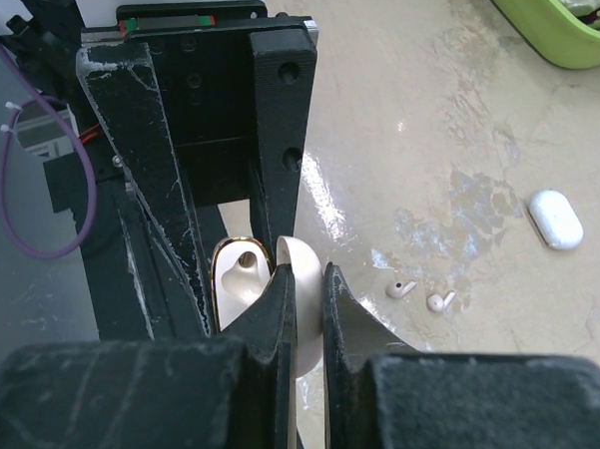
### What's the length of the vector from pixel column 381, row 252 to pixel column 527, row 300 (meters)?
0.159 meters.

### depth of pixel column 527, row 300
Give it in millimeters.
398 millimeters.

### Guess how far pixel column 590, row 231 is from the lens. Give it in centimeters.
41.9 centimeters.

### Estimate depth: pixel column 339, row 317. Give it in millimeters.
90 millimeters.

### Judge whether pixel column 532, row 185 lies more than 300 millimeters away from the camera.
Yes.

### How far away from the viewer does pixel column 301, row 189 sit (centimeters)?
44.2 centimeters.

